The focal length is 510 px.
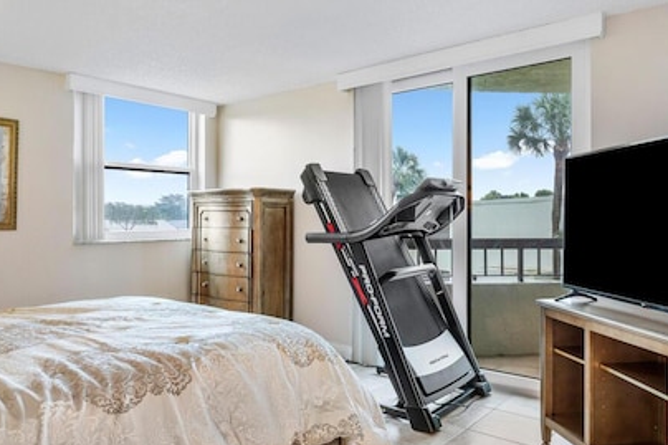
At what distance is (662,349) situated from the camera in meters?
2.03

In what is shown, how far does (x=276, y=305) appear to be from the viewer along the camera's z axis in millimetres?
4554

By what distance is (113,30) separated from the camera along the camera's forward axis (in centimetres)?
325

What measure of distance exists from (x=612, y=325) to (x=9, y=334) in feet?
8.38

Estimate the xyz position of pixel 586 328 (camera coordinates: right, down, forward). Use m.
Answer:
(1.20, 0.51, 2.47)

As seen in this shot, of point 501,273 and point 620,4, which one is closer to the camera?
point 620,4

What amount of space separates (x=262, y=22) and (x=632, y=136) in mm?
2302

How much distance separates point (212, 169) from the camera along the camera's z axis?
17.7ft

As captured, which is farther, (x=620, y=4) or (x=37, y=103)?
(x=37, y=103)

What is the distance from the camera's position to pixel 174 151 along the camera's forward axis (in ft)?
16.9

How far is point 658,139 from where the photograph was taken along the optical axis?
2.26m

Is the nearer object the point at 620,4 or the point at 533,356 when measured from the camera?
the point at 620,4

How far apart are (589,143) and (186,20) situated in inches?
101

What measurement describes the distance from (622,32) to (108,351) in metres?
3.23

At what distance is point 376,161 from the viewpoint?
4.23 m

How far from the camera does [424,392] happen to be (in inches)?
116

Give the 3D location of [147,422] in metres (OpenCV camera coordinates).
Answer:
(-0.55, 0.59, 1.48)

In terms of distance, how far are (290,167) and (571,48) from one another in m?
2.51

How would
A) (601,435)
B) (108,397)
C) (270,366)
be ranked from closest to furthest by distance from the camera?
1. (108,397)
2. (270,366)
3. (601,435)

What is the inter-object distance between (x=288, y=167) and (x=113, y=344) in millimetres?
3168

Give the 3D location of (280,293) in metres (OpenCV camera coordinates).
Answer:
(-0.49, 0.65, 4.61)

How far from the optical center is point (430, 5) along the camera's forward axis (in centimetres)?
295

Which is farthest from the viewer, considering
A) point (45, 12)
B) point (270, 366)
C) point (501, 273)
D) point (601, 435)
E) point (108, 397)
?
point (501, 273)
